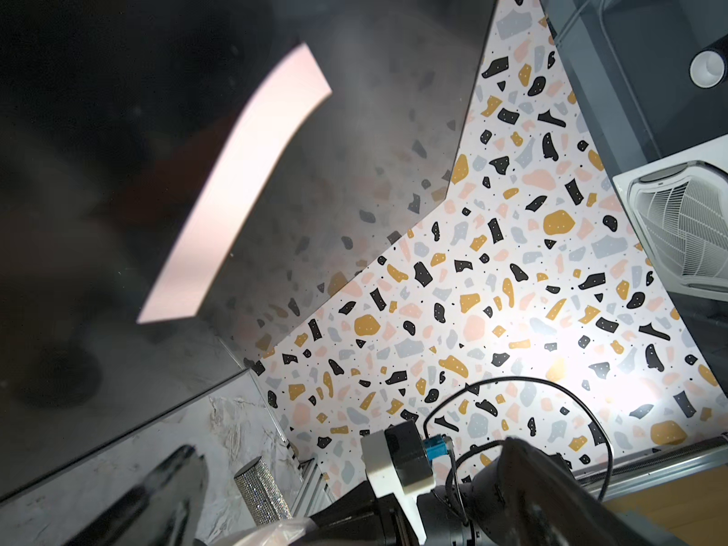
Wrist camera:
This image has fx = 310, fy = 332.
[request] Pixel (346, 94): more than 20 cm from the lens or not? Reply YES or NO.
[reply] NO
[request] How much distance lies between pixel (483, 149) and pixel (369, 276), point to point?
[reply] 36.5 cm
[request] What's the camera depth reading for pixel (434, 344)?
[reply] 73.3 cm
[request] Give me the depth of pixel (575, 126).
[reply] 66.0 cm
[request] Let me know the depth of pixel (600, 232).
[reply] 66.9 cm
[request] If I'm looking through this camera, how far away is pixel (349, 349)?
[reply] 76.6 cm
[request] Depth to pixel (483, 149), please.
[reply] 68.5 cm
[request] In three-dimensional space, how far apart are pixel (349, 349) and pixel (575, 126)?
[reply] 67.4 cm
